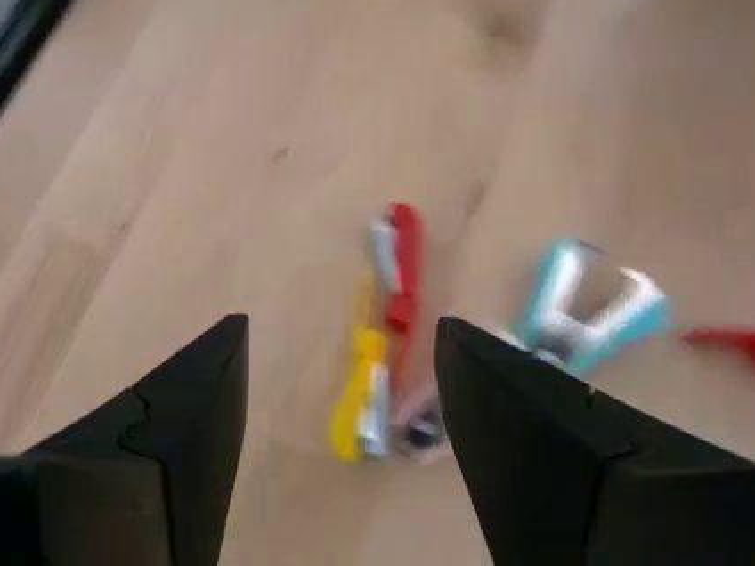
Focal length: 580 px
### If I widen the canvas only on the side opposite where the pale claw-shaped staple remover near (x=593, y=339) lies relative to the gripper, do I extend the left or right edge?
A: left
B: right
A

### Sweeping a vertical line from the image's left edge toward its right, would it reach the red stapler near (x=399, y=280) before the pale claw-shaped staple remover near (x=593, y=339)?
A: yes
B: no
A

